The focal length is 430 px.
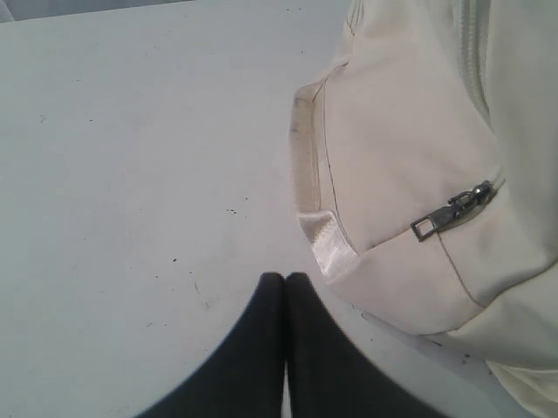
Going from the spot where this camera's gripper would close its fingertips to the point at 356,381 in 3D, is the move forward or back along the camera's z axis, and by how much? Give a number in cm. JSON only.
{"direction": "back", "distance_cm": 5.2}

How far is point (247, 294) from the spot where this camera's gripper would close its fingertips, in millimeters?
143

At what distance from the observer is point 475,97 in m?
0.161

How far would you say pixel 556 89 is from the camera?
0.133m

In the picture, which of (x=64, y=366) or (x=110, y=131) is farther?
(x=110, y=131)

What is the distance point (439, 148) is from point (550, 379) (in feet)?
0.372

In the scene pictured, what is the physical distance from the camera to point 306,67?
452 mm

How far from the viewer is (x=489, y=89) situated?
151 mm

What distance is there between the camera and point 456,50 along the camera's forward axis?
6.17 inches

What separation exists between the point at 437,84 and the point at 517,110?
8.5 cm

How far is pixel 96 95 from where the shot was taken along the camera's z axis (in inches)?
17.84

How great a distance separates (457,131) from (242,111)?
22.9 cm

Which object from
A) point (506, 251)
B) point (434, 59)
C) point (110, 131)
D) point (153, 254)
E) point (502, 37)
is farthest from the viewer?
point (110, 131)

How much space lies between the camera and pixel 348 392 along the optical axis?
65mm

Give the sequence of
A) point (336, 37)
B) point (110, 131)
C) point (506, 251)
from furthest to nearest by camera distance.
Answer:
1. point (336, 37)
2. point (110, 131)
3. point (506, 251)

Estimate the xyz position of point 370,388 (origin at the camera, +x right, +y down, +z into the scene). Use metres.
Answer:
(0.014, 0.031, 0.066)

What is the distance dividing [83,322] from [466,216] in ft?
0.724

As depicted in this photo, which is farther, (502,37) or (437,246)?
(437,246)

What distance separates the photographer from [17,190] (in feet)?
1.157

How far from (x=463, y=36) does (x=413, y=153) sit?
3.70 inches

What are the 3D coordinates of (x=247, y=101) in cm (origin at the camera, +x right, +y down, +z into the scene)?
(-3.0, -8.5, 41.5)

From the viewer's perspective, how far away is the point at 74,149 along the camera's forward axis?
387 mm

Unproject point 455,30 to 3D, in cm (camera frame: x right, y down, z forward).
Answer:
(6.3, -5.7, 15.4)

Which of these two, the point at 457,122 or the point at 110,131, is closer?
the point at 457,122

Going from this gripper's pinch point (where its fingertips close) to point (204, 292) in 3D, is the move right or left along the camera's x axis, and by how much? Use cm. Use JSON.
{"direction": "left", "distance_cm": 4.7}

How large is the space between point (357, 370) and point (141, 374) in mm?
192

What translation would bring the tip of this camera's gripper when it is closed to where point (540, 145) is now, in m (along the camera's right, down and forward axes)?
(0.086, -0.046, 0.024)
